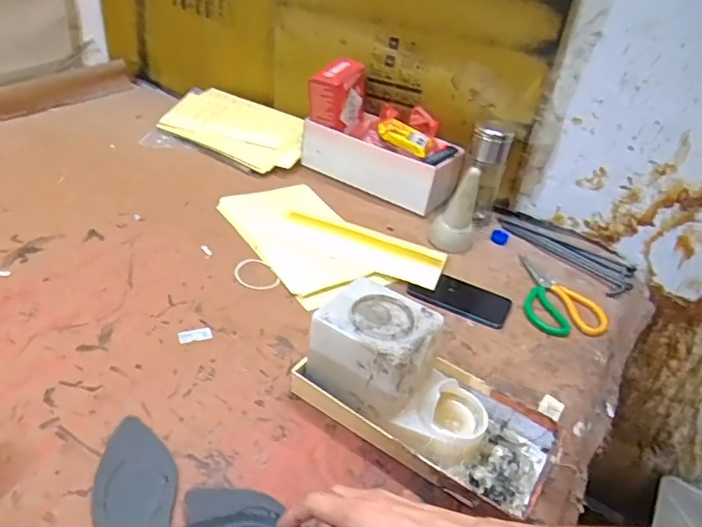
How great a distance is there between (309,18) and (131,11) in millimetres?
531

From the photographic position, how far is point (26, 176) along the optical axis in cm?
96.7

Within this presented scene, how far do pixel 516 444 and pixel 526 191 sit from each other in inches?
21.52

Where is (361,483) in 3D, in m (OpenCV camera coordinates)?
(0.009, 0.222, 0.541)

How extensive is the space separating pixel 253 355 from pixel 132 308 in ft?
0.612

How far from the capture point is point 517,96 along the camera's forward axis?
96.4 centimetres

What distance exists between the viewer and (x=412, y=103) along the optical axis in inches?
41.01

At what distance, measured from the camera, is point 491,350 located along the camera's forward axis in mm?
741

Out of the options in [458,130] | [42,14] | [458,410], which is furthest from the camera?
[42,14]

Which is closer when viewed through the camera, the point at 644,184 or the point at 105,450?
the point at 105,450

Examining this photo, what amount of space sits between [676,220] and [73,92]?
1.285m

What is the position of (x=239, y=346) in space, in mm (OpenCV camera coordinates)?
(-142, 106, 680)

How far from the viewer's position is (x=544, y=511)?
0.561 metres

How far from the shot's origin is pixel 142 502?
49.1cm

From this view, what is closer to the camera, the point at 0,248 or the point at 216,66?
the point at 0,248

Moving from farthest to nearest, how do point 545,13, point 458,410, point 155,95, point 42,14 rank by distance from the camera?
point 155,95 → point 42,14 → point 545,13 → point 458,410

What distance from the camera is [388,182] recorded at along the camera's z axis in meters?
1.007

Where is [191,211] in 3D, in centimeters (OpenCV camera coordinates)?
(-27.7, -8.9, 92.2)

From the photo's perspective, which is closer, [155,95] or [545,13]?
[545,13]

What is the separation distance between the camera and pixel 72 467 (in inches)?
20.26

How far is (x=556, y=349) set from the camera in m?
0.765

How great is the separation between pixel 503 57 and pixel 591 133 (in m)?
0.195

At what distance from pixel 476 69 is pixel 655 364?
0.640m
